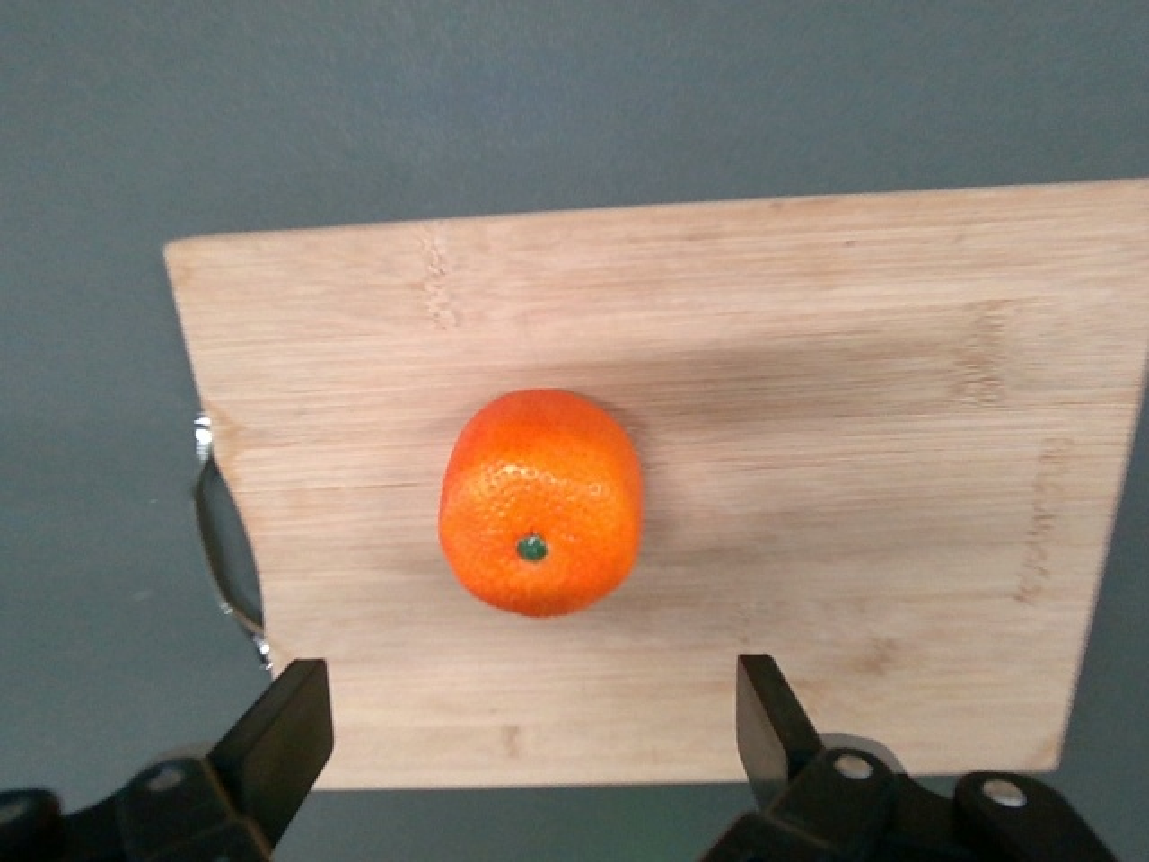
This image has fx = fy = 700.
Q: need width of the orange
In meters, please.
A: 0.062 m
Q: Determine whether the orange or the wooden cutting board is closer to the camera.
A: The orange
